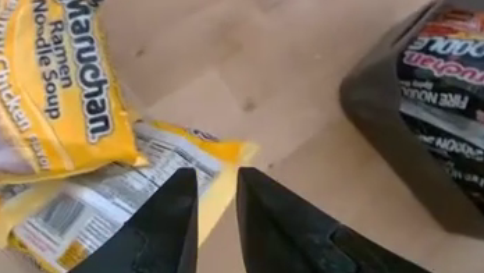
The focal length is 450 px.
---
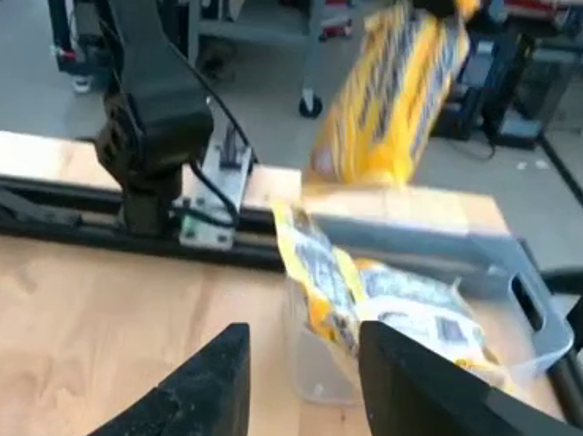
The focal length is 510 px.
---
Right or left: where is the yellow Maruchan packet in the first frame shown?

Left

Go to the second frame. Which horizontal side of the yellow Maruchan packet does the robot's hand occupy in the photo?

Left

